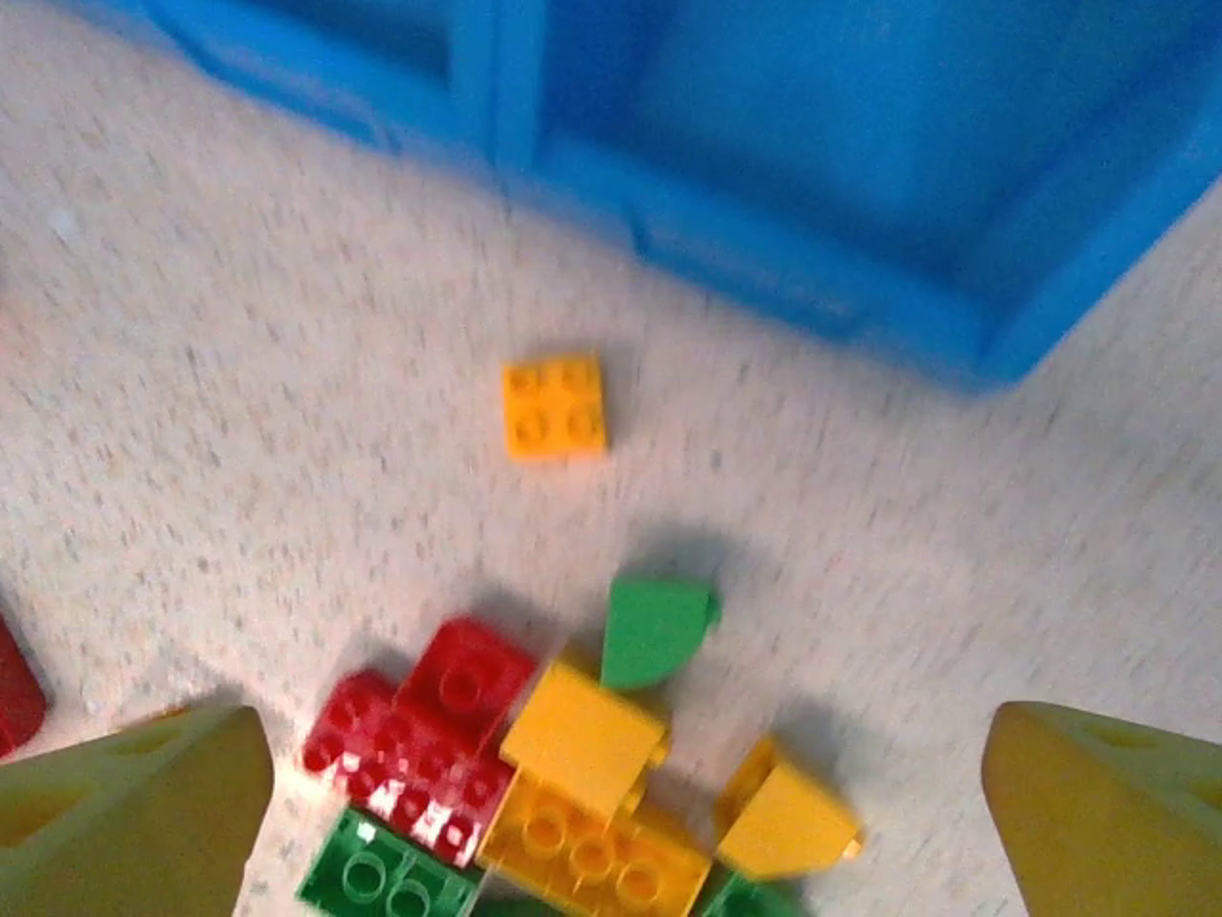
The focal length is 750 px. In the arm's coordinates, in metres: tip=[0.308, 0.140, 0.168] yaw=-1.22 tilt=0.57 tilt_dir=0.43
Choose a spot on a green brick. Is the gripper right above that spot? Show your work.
Green brick: pixel (722, 887)
Where the gripper would land: (646, 635)
Gap right in the picture ≈ 0.022 m
Gap up in the picture ≈ -0.077 m
Picture right, in the arm's axes = (cos(yaw), sin(yaw)) = (cos(-1.22), sin(-1.22)) = (0.344, -0.939)
Picture up, in the arm's axes = (-sin(yaw), cos(yaw)) = (0.939, 0.344)
Move = gap right × picture right + gap up × picture up = 0.022 × (0.344, -0.939) + (-0.077) × (0.939, 0.344) = (-0.065, -0.047) m
Goal = tip + move = (0.308, 0.140) + (-0.065, -0.047) = (0.243, 0.093) m
Distance to move = √((-0.065)² + (-0.047)²) = 0.080 m
Lined up (within 0.02 m)? 0.080 ≥ 0.02, so no
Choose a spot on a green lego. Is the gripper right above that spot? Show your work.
Green lego: pixel (659, 619)
Where the gripper would land: (646, 635)
Gap right in the picture ≈ 0.004 m
Gap up in the picture ≈ 0.004 m
Picture right, in the arm's axes = (cos(yaw), sin(yaw)) = (cos(-1.22), sin(-1.22)) = (0.344, -0.939)
Picture up, in the arm's axes = (-sin(yaw), cos(yaw)) = (0.939, 0.344)
Move = gap right × picture right + gap up × picture up = 0.004 × (0.344, -0.939) + 0.004 × (0.939, 0.344) = (0.005, -0.002) m
Goal = tip + move = (0.308, 0.140) + (0.005, -0.002) = (0.313, 0.138) m
Distance to move = √(0.005² + (-0.002)²) = 0.005 m
Lined up (within 0.02 m)? 0.005 < 0.02, so yes
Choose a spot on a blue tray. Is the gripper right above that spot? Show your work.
Blue tray: pixel (923, 180)
Where the gripper would land: (646, 635)
Gap right in the picture ≈ 0.094 m
Gap up in the picture ≈ 0.146 m
Picture right, in the arm's axes = (cos(yaw), sin(yaw)) = (cos(-1.22), sin(-1.22)) = (0.344, -0.939)
Picture up, in the arm's axes = (-sin(yaw), cos(yaw)) = (0.939, 0.344)
Move = gap right × picture right + gap up × picture up = 0.094 × (0.344, -0.939) + 0.146 × (0.939, 0.344) = (0.169, -0.038) m
Goal = tip + move = (0.308, 0.140) + (0.169, -0.038) = (0.477, 0.102) m
Distance to move = √(0.169² + (-0.038)²) = 0.173 m
Lined up (within 0.02 m)? 0.173 ≥ 0.02, so no
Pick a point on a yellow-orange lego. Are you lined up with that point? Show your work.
Yellow-orange lego: pixel (554, 396)
Where the gripper would land: (646, 635)
Gap right in the picture ≈ -0.028 m
Gap up in the picture ≈ 0.072 m
Picture right, in the arm's axes = (cos(yaw), sin(yaw)) = (cos(-1.22), sin(-1.22)) = (0.344, -0.939)
Picture up, in the arm's axes = (-sin(yaw), cos(yaw)) = (0.939, 0.344)
Move = gap right × picture right + gap up × picture up = -0.028 × (0.344, -0.939) + 0.072 × (0.939, 0.344) = (0.058, 0.051) m
Goal = tip + move = (0.308, 0.140) + (0.058, 0.051) = (0.366, 0.191) m
Distance to move = √(0.058² + 0.051²) = 0.077 m
Lined up (within 0.02 m)? 0.077 ≥ 0.02, so no
